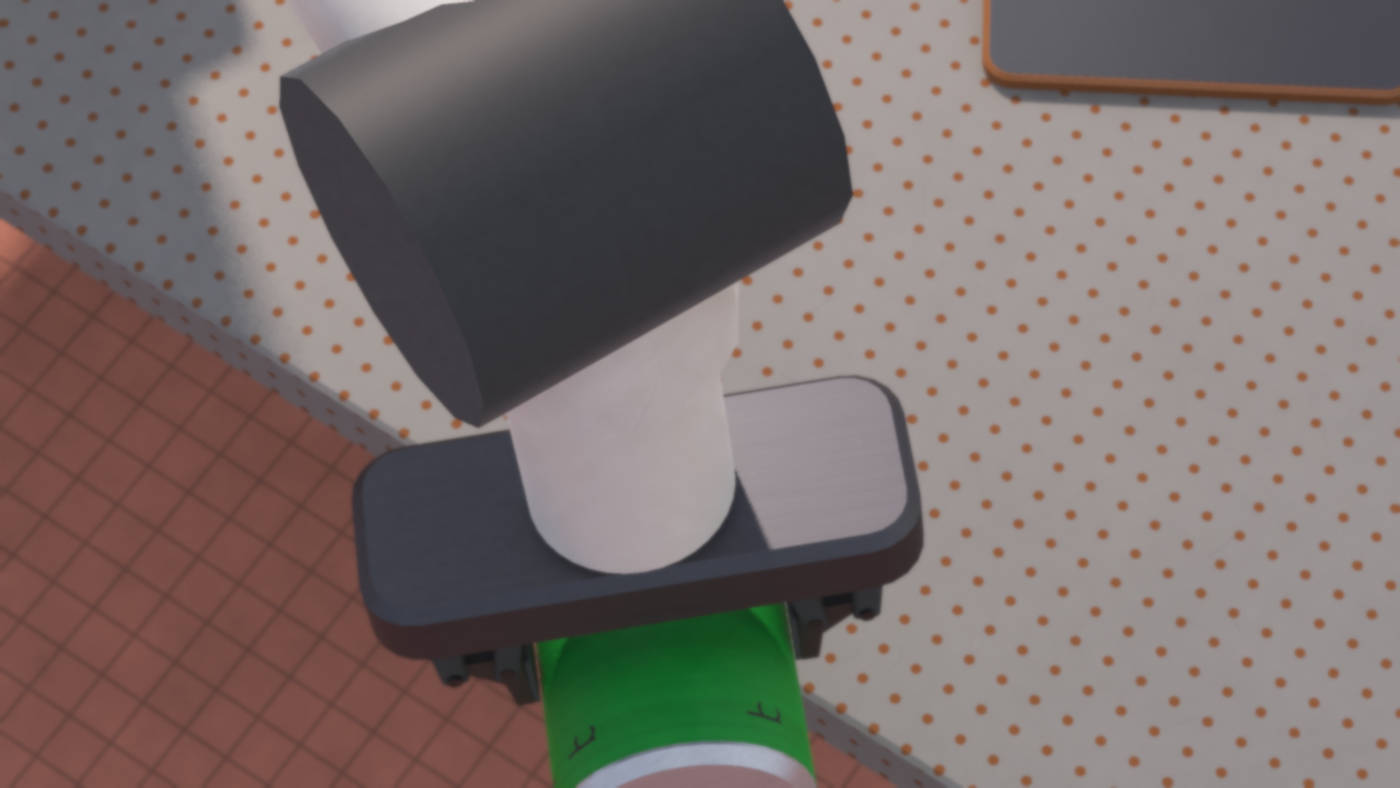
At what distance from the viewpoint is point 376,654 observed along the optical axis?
192.0cm

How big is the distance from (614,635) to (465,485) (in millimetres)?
67

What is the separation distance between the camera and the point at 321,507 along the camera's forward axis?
6.424 ft

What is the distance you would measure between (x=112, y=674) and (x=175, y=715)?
41mm

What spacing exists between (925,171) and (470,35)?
0.417 meters

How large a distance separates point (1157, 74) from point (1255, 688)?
0.724 ft

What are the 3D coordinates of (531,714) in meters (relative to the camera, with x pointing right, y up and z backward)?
(-0.087, -0.165, -1.906)

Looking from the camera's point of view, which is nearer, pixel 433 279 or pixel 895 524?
pixel 433 279

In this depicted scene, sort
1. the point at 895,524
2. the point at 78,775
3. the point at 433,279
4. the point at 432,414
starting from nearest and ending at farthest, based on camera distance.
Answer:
the point at 433,279 → the point at 895,524 → the point at 432,414 → the point at 78,775

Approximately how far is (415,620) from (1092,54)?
38.0 cm

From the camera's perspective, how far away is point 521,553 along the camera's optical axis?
3.264 ft

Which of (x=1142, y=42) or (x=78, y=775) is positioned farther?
(x=78, y=775)

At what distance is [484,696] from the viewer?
191.0 cm

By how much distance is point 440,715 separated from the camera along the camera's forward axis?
190.5 cm

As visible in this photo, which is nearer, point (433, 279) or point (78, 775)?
point (433, 279)

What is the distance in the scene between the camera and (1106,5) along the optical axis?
1.262m

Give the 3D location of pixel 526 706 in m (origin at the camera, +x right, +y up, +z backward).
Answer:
(-0.090, -0.161, -1.908)

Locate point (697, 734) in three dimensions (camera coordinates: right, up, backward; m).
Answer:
(-0.001, -0.094, -1.018)

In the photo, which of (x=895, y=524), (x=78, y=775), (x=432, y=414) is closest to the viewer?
(x=895, y=524)

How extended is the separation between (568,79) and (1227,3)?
0.478 meters

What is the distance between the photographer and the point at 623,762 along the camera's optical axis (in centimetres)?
101.9

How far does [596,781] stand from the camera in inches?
40.28

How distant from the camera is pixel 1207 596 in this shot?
46.18 inches
